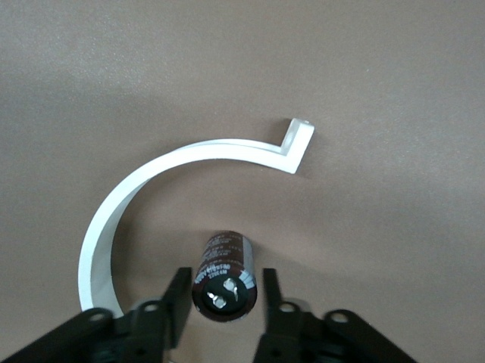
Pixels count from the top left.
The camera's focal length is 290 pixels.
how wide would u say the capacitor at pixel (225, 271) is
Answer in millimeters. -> Around 27 millimeters.
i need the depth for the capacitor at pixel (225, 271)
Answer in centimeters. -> Around 12.9 centimeters.
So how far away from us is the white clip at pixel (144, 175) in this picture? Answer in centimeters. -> Around 14.0 centimeters.
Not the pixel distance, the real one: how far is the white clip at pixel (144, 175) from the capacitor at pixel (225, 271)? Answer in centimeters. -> Around 5.9 centimeters.
